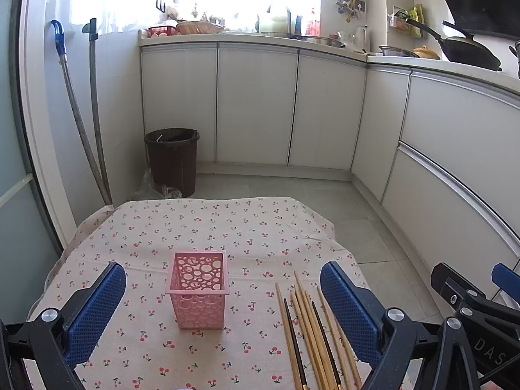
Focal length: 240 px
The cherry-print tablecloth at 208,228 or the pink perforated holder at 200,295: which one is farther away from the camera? It's the cherry-print tablecloth.
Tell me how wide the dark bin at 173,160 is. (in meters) Looks like 0.225 m.
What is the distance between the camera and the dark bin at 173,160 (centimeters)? That's 103.2 cm.
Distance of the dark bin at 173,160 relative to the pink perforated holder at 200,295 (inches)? Roughly 32.8 in.
